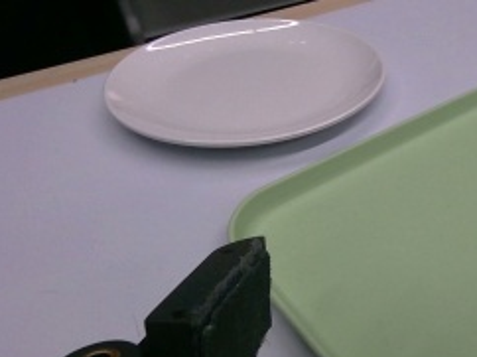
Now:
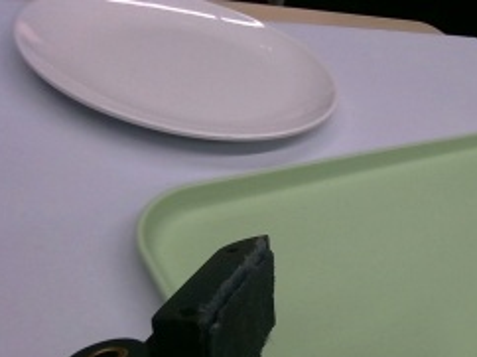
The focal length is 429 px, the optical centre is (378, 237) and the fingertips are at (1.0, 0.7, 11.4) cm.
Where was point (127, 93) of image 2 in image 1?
[199, 122]
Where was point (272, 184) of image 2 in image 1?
[338, 168]
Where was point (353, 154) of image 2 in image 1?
[411, 117]
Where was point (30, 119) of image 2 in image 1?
[132, 166]
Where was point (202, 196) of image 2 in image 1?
[278, 195]
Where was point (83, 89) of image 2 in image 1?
[165, 130]
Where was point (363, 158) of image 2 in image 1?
[422, 119]
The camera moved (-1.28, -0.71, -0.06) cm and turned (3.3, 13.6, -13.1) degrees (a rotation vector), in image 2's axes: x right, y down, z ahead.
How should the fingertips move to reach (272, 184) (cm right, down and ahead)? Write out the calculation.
Match in image 1: (338, 168)
Lens distortion: small
Without the rotation = (338, 168) rotated by (-3.3, -13.6, 13.1) degrees = (248, 171)
Disparity in x = 248 - 272 = -24 px
Pixels from centre = 248 - 378 = -130 px
Depth = (focal length * move right - pixels from centre * move ahead) / disparity = (429 * (-1.28) - (-130) * (-0.06)) / (-24) = (-549.12 - 7.8) / (-24) = -556.92 / (-24) = 23.2 cm
Right of the camera = (x - centre x) * depth / focal length = (272 - 378) * 23.2 / 429 = -5.7 cm
Down from the camera = (y - centre y) * depth / focal length = (184 - 237) * 23.2 / 429 = -2.9 cm
Offset = (right, down, depth) - fingertips = (-5.7, -2.9, 23.2) - (1.0, 0.7, 11.4) = (-6.7, -3.6, 11.8) cm
Would the fingertips close on that exact spot? no
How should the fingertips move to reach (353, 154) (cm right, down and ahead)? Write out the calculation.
Match in image 1: (411, 117)
Lens distortion: small
Without the rotation = (411, 117) rotated by (-3.3, -13.6, 13.1) degrees = (333, 142)
Disparity in x = 333 - 353 = -20 px
Pixels from centre = 333 - 378 = -45 px
Depth = (focal length * move right - pixels from centre * move ahead) / disparity = (429 * (-1.28) - (-45) * (-0.06)) / (-20) = (-549.12 - 2.7) / (-20) = -551.82 / (-20) = 27.6 cm
Right of the camera = (x - centre x) * depth / focal length = (353 - 378) * 27.6 / 429 = -1.6 cm
Down from the camera = (y - centre y) * depth / focal length = (154 - 237) * 27.6 / 429 = -5.3 cm
Offset = (right, down, depth) - fingertips = (-1.6, -5.3, 27.6) - (1.0, 0.7, 11.4) = (-2.6, -6.0, 16.2) cm
Would the fingertips close on that exact spot? no
